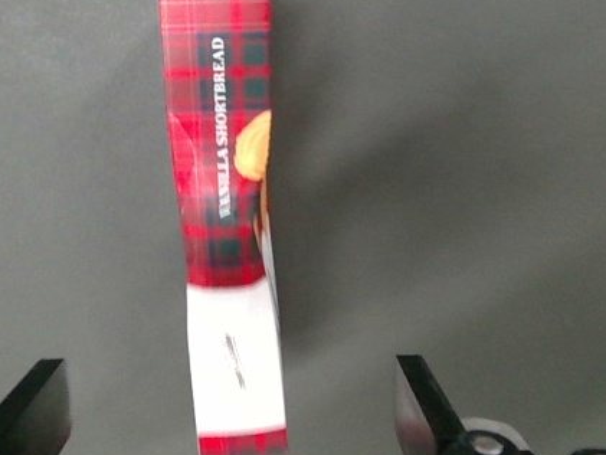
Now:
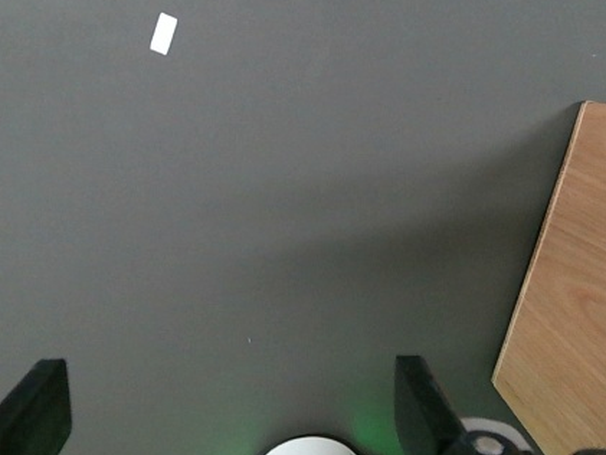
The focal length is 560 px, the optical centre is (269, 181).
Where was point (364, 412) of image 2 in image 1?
out of view
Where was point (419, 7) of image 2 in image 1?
out of view
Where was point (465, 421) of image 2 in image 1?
on the gripper
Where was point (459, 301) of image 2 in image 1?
out of view
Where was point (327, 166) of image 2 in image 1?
[568, 286]
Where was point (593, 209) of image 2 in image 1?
out of view
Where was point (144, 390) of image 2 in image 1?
out of view
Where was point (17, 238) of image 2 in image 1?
out of view
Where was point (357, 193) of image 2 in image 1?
out of view
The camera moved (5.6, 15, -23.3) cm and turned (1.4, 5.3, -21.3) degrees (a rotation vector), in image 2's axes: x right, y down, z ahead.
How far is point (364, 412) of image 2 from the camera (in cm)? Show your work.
Match in image 1: out of view, so can't triangulate
Estimated depth ≈ 67.7 cm
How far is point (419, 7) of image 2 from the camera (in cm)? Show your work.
Match in image 1: out of view, so can't triangulate
Estimated depth ≈ 56.2 cm
